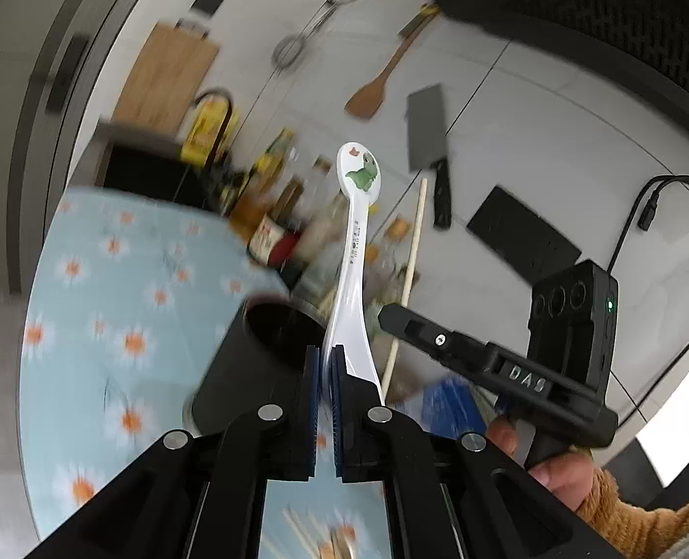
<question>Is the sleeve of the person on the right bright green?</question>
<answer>No, it's orange-brown.</answer>
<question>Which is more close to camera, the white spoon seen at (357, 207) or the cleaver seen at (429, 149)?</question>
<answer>white spoon</answer>
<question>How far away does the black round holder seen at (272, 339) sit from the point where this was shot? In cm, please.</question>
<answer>29.3</answer>
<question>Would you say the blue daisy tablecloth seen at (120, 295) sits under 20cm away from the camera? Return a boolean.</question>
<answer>false</answer>
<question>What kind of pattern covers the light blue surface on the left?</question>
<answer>It has a pattern of white daisy-like flowers with orange centers.</answer>
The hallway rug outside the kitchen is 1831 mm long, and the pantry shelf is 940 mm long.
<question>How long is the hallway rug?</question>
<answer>1831 mm</answer>
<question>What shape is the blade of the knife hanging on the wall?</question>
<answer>The blade is broad and roughly rectangular.</answer>
